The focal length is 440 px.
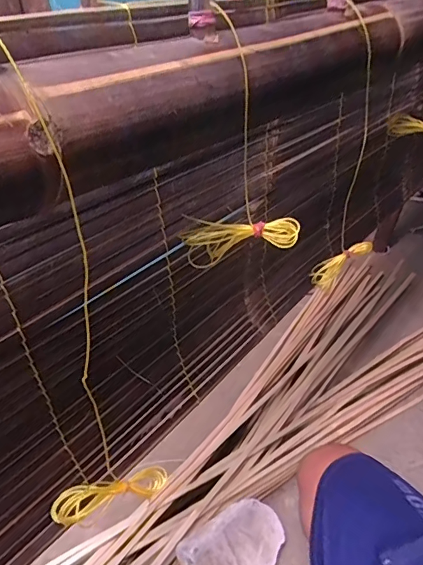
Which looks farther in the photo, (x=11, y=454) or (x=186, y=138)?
(x=11, y=454)

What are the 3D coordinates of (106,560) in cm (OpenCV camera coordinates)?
(-18.7, 49.7, 79.5)

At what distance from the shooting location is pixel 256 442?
1.03 meters

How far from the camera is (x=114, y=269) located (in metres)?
0.39

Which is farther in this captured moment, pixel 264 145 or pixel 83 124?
pixel 264 145

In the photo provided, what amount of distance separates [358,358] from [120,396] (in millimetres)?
1027

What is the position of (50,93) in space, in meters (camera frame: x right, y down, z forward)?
(-0.074, -0.087, 0.204)

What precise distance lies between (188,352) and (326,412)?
28.49 inches

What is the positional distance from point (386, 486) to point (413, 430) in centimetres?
56.4

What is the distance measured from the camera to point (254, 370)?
4.155 feet

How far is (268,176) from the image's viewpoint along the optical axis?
0.53 metres

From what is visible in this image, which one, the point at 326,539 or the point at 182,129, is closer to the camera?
the point at 182,129

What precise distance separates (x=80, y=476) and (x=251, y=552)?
529 millimetres

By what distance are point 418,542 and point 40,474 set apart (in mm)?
450

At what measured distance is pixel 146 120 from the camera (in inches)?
9.39

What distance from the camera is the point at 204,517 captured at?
2.769ft

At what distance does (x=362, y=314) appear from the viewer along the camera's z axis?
143.7cm

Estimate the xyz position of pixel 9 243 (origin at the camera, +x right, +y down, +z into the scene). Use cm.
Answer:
(-13.6, -2.6, 30.1)

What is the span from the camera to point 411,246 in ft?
5.40

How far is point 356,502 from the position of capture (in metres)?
0.62

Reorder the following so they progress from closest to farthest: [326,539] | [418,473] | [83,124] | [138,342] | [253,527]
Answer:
[83,124] < [138,342] < [326,539] < [253,527] < [418,473]

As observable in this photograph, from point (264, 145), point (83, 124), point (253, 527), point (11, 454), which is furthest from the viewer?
point (253, 527)

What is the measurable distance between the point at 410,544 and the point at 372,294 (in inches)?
40.99
